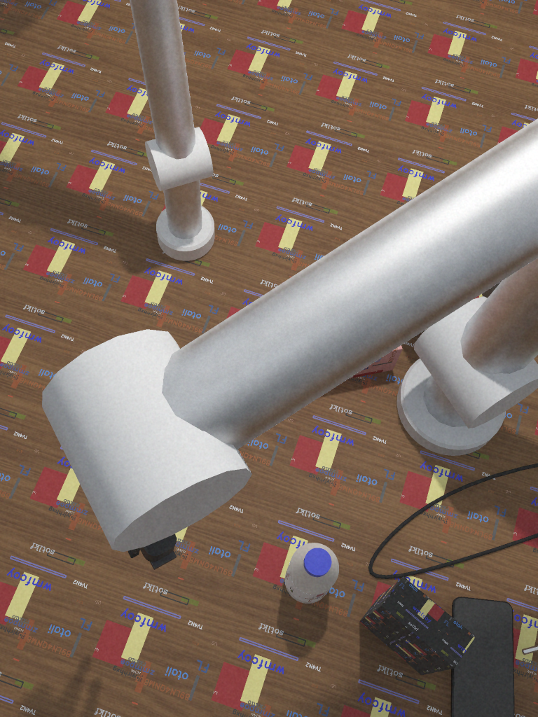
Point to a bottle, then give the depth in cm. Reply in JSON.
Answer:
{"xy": [311, 573], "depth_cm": 90.4}

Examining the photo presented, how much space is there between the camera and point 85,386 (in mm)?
556

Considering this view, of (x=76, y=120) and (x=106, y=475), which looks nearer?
(x=106, y=475)

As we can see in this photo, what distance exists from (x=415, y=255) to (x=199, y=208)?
63.7 cm

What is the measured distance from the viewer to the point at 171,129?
983mm

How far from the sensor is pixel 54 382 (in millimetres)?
569

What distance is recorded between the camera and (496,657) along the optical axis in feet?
3.282

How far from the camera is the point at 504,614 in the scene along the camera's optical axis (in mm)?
1021

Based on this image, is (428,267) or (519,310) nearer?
(428,267)

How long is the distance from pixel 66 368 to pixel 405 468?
638mm

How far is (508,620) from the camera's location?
1018 millimetres

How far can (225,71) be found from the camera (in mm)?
1352

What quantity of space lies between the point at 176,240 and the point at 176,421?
2.200 ft

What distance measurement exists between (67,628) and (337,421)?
1.412 ft

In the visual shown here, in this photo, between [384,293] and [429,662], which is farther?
[429,662]

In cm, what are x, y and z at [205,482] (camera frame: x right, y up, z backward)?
(-4.1, -8.1, -54.0)

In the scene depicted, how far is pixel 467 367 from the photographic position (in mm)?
946

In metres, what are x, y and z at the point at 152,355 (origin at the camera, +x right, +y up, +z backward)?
(-0.080, 0.002, -0.571)
